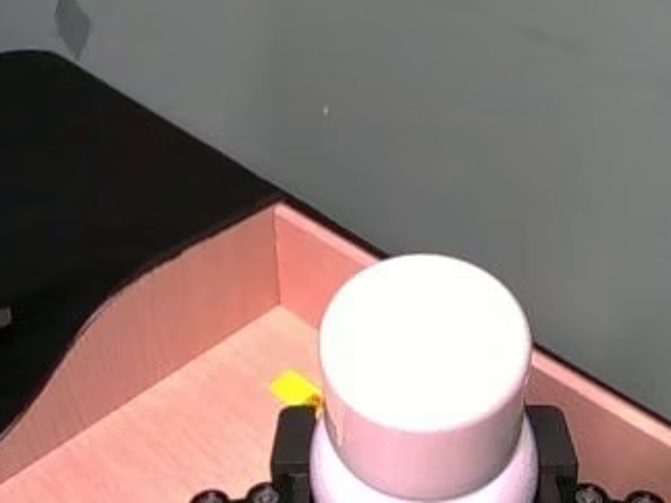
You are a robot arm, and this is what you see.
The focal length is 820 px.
How far back from the lens is the cap at (422,350) (cm)?
12.6
What does the cap at (422,350) measure across (cm)?
3.1
